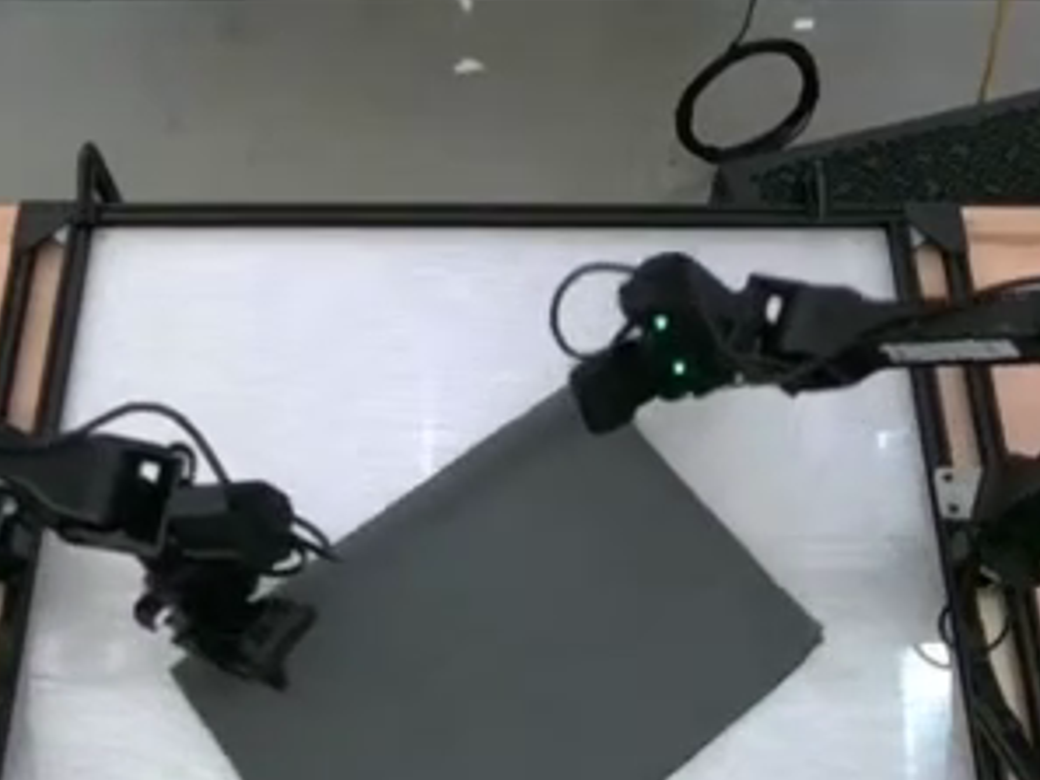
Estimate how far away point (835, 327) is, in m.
0.798
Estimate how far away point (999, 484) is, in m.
0.896
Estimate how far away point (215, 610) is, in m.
0.873
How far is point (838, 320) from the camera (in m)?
0.800
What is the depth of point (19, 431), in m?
0.762
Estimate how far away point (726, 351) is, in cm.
83.3
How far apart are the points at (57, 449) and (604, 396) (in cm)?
42.8
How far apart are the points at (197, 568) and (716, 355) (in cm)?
43.6
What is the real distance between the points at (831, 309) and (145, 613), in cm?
59.9
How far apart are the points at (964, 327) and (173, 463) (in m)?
0.561
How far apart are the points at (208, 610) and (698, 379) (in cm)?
43.3
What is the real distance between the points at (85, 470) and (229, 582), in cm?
15.8
